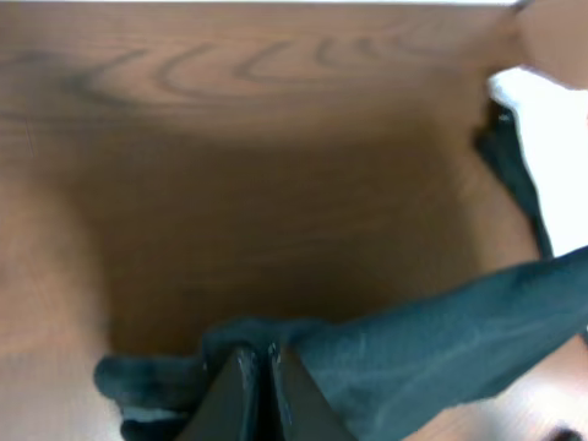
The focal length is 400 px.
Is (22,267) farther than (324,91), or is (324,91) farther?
(324,91)

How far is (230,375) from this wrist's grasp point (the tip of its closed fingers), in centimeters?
2.3

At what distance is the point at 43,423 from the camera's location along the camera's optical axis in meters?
0.32

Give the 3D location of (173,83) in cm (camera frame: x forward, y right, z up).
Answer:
(45.9, -14.3, 16.1)

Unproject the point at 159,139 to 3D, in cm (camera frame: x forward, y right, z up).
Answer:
(43.6, -15.1, 9.1)

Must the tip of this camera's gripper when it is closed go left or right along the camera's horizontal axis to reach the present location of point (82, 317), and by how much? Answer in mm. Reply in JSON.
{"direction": "left", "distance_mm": 190}

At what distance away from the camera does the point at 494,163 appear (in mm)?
704

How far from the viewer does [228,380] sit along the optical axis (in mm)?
71

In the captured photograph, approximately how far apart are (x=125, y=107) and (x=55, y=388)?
0.952 ft

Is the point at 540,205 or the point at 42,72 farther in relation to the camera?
the point at 540,205

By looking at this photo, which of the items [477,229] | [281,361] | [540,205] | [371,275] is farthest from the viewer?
[540,205]

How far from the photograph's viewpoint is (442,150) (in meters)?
0.66

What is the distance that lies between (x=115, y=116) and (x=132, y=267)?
0.542 feet

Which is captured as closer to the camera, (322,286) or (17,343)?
(17,343)

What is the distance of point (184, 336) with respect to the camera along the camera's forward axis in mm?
398

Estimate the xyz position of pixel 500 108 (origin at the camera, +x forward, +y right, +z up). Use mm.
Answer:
(750, 374, 204)

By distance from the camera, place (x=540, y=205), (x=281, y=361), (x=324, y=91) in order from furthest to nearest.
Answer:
1. (x=540, y=205)
2. (x=324, y=91)
3. (x=281, y=361)

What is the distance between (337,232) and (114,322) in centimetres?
28.6

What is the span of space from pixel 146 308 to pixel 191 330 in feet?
0.17

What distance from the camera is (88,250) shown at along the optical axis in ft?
1.23

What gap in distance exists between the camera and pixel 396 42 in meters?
0.67

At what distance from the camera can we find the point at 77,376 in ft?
1.13

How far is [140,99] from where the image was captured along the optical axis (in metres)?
0.44

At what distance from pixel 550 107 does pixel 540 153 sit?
0.10 meters

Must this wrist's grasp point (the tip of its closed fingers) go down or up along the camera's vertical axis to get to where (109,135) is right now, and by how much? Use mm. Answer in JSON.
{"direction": "up", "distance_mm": 125}

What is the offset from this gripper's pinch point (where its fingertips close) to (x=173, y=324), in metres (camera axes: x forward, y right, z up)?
(0.301, -0.115, -0.071)

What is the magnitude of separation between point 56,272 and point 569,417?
2.481 ft
